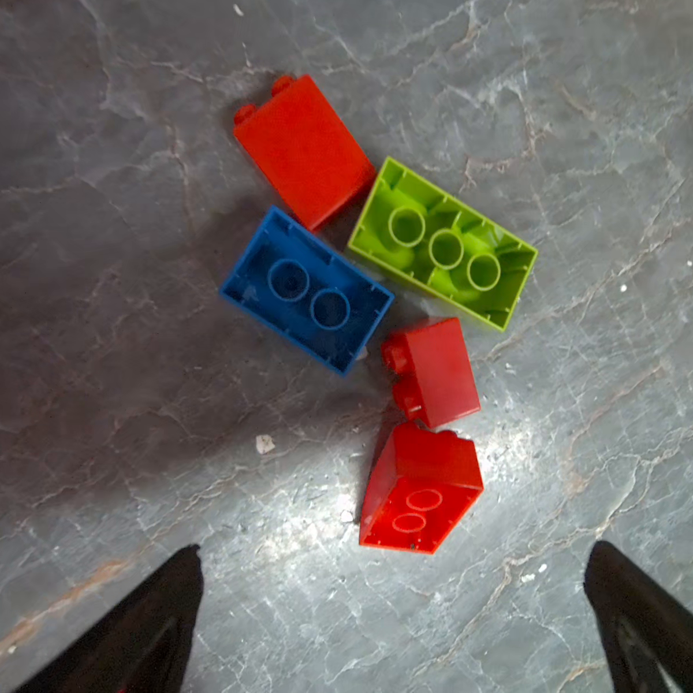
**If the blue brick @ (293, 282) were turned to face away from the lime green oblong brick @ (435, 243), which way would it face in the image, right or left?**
left

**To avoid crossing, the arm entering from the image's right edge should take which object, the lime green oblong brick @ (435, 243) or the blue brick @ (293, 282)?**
the lime green oblong brick

